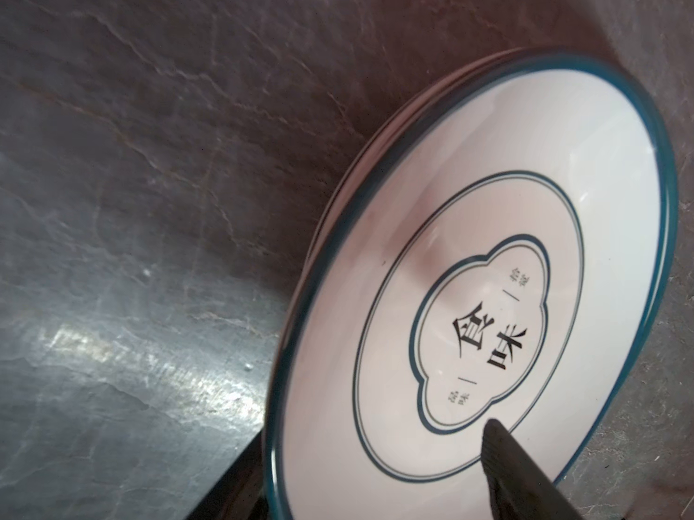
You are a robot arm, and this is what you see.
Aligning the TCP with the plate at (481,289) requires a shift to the right.
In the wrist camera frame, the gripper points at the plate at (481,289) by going up.
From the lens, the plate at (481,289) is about 5.2 inches away.
